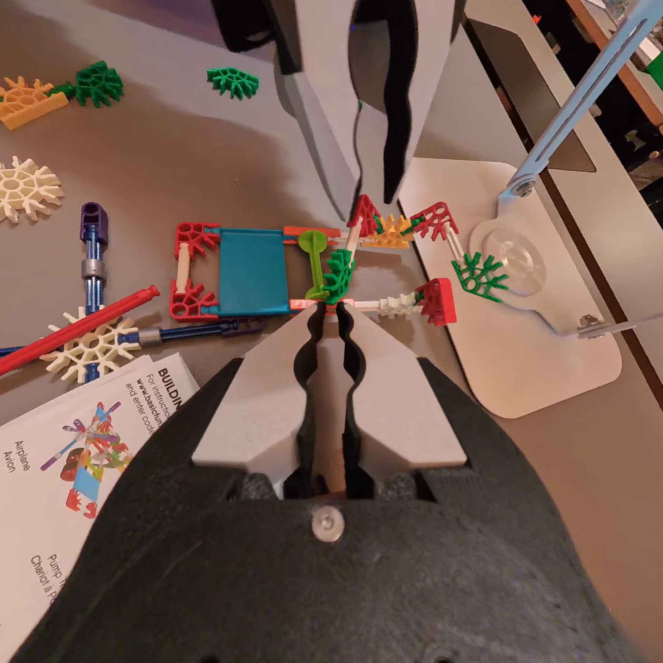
### the camera and the spot at (244, 432) more than 0.044 m apart?
Yep

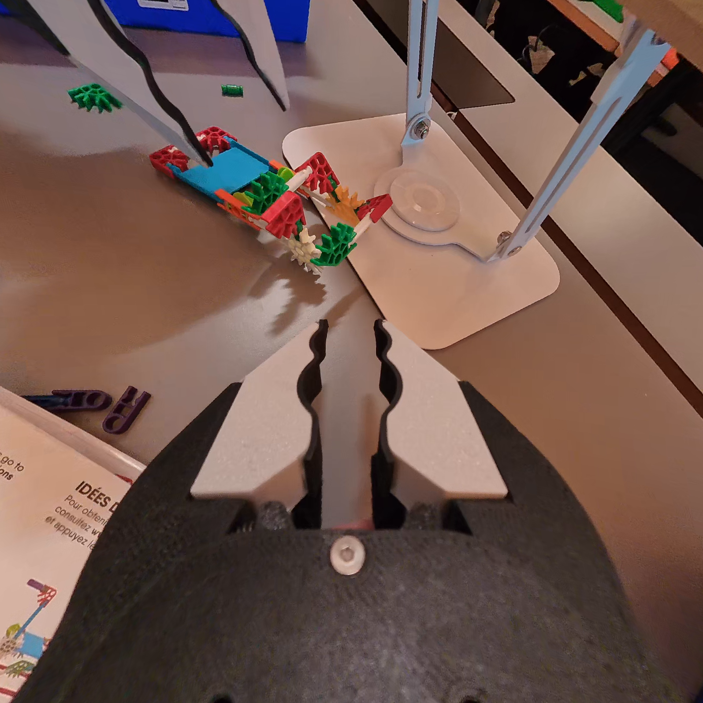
### the camera and the spot at (553, 643) more than 0.021 m apart?
Yep

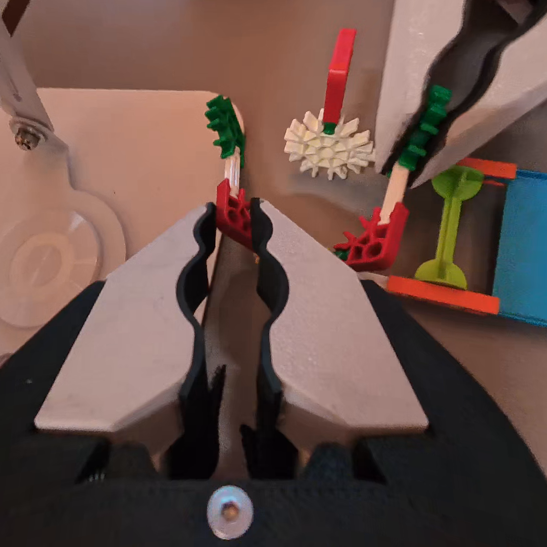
### the camera and the spot at (242, 170) more than 0.3 m apart?
Nope

